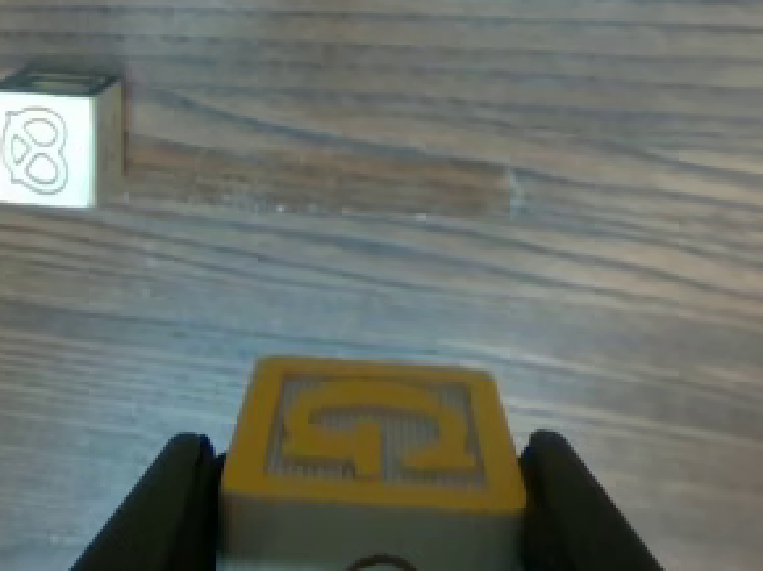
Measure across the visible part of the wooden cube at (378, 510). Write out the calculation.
Actual size ≈ 2.7 cm
Opposite edges: (221, 504), (518, 517)
Size in pixels = √((518 − 221)² + (517 − 504)²) = 297 px
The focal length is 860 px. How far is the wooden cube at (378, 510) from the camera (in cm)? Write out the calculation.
Depth = focal length × actual size ÷ size in pixels = 860 × 2.7 ÷ 297 = 7.8 cm
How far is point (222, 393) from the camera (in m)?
0.28
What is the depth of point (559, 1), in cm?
23.9
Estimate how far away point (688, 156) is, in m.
0.25
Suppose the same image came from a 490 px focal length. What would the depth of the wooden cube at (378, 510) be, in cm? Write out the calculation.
Depth = focal length × actual size ÷ size in pixels = 490 × 2.7 ÷ 297 = 4.5 cm
